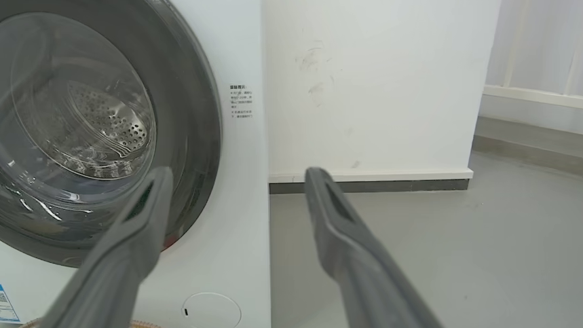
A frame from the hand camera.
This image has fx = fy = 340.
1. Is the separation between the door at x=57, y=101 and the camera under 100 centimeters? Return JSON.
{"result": true}
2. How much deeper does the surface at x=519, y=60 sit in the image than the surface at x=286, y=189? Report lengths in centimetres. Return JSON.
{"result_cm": 32.8}
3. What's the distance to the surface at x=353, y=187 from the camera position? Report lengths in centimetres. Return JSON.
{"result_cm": 120.9}
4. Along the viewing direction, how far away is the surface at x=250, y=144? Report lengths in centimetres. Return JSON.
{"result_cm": 48.2}
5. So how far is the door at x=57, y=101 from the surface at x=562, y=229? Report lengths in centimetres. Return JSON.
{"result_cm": 128.8}
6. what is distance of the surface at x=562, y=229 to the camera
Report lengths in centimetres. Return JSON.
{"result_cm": 105.1}
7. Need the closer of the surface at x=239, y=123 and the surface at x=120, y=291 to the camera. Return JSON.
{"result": "surface at x=120, y=291"}
